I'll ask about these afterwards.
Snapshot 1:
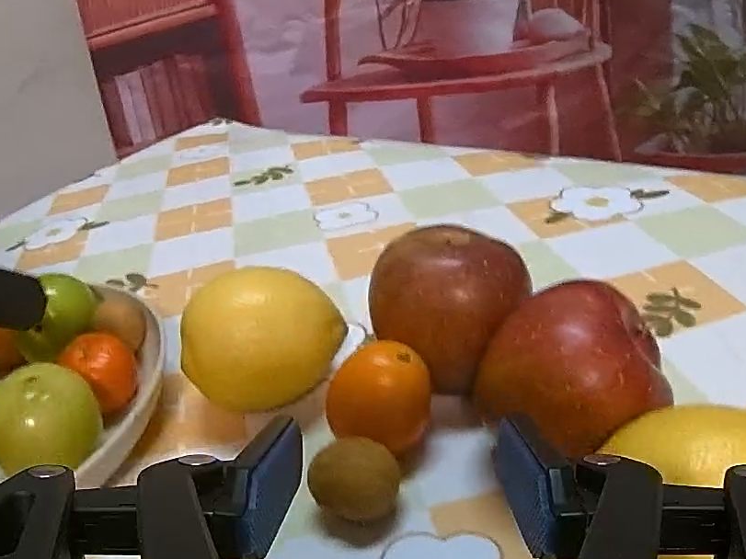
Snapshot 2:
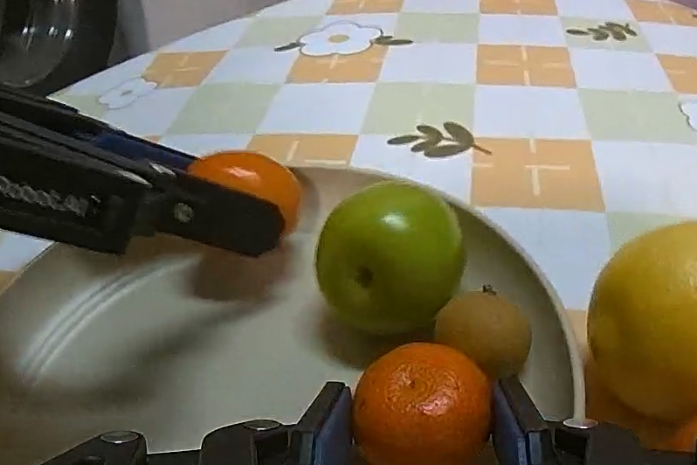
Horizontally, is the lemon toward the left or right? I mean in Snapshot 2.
right
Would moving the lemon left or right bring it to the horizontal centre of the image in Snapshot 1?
right
